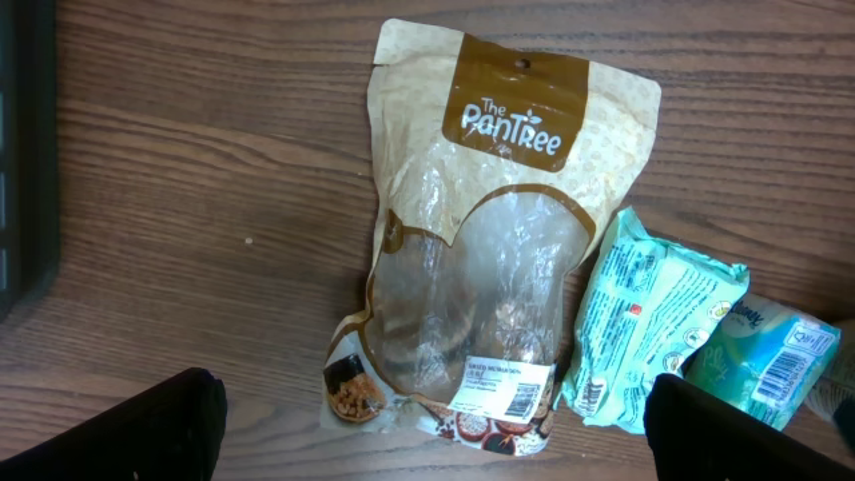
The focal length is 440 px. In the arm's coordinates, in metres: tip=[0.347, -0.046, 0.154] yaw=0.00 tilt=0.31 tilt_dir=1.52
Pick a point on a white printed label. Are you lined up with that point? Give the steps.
White printed label: at (500, 392)
Spot straight below the gripper: (423, 274)
Error right in the image ≈ 0.041 m
Error up in the image ≈ -0.065 m
Image right, in the arm's axes = (cos(yaw), sin(yaw)) = (cos(0.00), sin(0.00)) = (1.000, 0.000)
Image up, in the arm's axes = (-sin(yaw), cos(yaw)) = (0.000, 1.000)
Move = error right × image right + error up × image up = 0.041 × (1.000, 0.000) + (-0.065) × (0.000, 1.000) = (0.041, -0.065) m
Goal = tip + move = (0.347, -0.046) + (0.041, -0.065) = (0.388, -0.111) m
Distance to move = √(0.041² + (-0.065)²) = 0.077 m
Lined up (within 0.02 m)? 0.077 ≥ 0.02, so no
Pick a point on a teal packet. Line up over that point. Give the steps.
Teal packet: at (663, 291)
Spot straight below the gripper: (423, 274)
Error right in the image ≈ 0.125 m
Error up in the image ≈ -0.010 m
Image right, in the arm's axes = (cos(yaw), sin(yaw)) = (cos(0.00), sin(0.00)) = (1.000, 0.000)
Image up, in the arm's axes = (-sin(yaw), cos(yaw)) = (0.000, 1.000)
Move = error right × image right + error up × image up = 0.125 × (1.000, 0.000) + (-0.010) × (0.000, 1.000) = (0.125, -0.010) m
Goal = tip + move = (0.347, -0.046) + (0.125, -0.010) = (0.472, -0.056) m
Distance to move = √(0.125² + (-0.010)²) = 0.125 m
Lined up before moving (within 0.02 m)? 0.125 ≥ 0.02, so no
